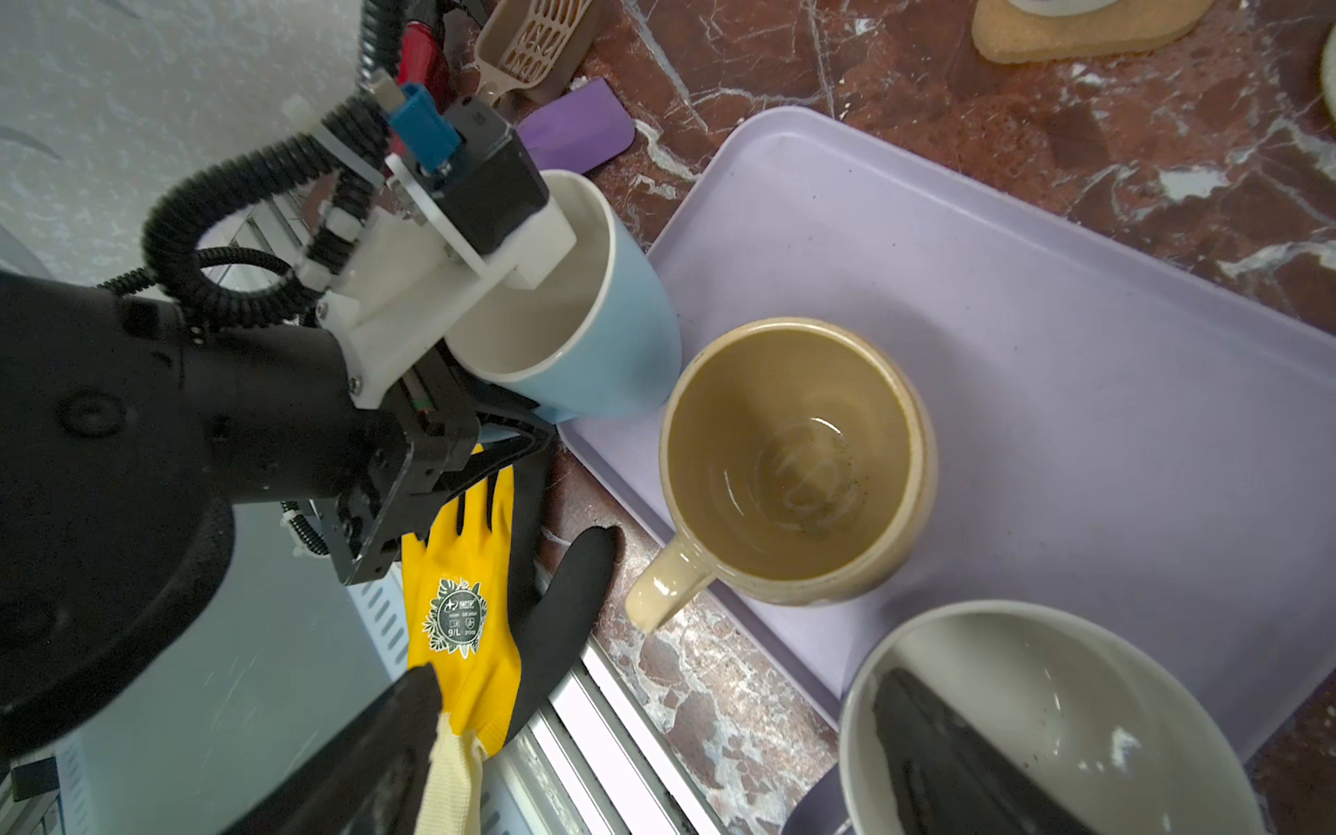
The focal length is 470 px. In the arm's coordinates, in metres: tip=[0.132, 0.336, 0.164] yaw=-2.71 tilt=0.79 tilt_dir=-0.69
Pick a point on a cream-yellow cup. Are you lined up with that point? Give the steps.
Cream-yellow cup: at (795, 442)
Going straight down, the gripper lands at: (772, 599)
Offset right in the picture: about 0.017 m
Offset up in the picture: about 0.069 m
Picture right, in the arm's axes = (cos(yaw), sin(yaw)) = (cos(-2.71), sin(-2.71)) = (-0.908, -0.418)
Picture up, in the arm's axes = (-sin(yaw), cos(yaw)) = (0.418, -0.908)
Move = offset right * picture right + offset up * picture up = 0.017 * (-0.908, -0.418) + 0.069 * (0.418, -0.908) = (0.013, -0.070) m
Goal = tip + move = (0.132, 0.336) + (0.013, -0.070) = (0.145, 0.266) m
Distance to move = sqrt(0.013^2 + (-0.070)^2) = 0.071 m
Lined up (within 0.02 m)? 0.071 >= 0.02, so no
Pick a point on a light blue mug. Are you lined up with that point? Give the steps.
Light blue mug: at (577, 343)
Going straight down, the gripper lands at: (772, 599)
Offset right in the picture: about -0.042 m
Offset up in the picture: about 0.090 m
Picture right, in the arm's axes = (cos(yaw), sin(yaw)) = (cos(-2.71), sin(-2.71)) = (-0.908, -0.418)
Picture up, in the arm's axes = (-sin(yaw), cos(yaw)) = (0.418, -0.908)
Move = offset right * picture right + offset up * picture up = -0.042 * (-0.908, -0.418) + 0.090 * (0.418, -0.908) = (0.076, -0.064) m
Goal = tip + move = (0.132, 0.336) + (0.076, -0.064) = (0.208, 0.272) m
Distance to move = sqrt(0.076^2 + (-0.064)^2) = 0.099 m
Lined up (within 0.02 m)? 0.099 >= 0.02, so no
